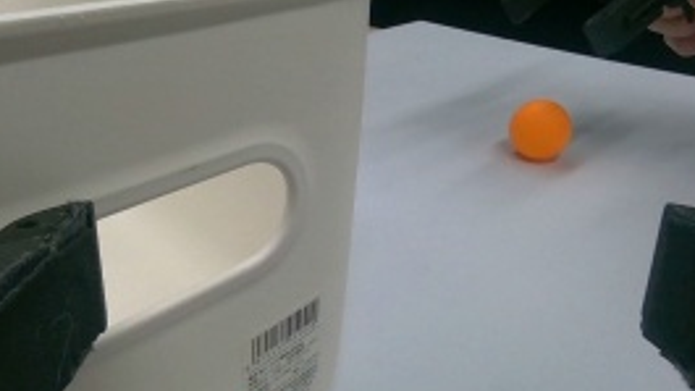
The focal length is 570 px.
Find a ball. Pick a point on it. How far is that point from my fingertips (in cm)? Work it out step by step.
Where the fingertips would meet: at (374, 219), depth ≈ 11.2 cm
Ball: at (538, 132), depth ≈ 37.2 cm
Forward = object depth − fingertip depth = 37.2 − 11.2 = 26.0 cm
Right of the fingertips ≈ 13.3 cm
Down from the fingertips ≈ -4.1 cm
Total distance = √(forward² + right² + down²) = √(26.0² + 13.3² + (-4.1)²) = 29.5 cm
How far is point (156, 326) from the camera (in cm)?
13.2
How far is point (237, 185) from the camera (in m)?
0.237
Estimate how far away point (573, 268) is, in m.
0.287
